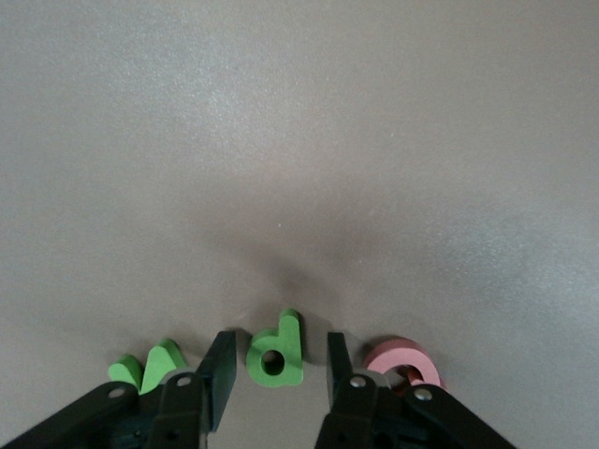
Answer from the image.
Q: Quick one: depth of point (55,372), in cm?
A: Around 16.6cm.
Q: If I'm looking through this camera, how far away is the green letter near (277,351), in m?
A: Looks like 0.162m.
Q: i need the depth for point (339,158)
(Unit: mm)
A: It's about 147mm away.
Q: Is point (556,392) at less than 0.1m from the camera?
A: nope
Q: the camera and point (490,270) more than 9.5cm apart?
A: yep
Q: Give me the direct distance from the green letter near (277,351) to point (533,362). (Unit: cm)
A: That's roughly 11.4cm.
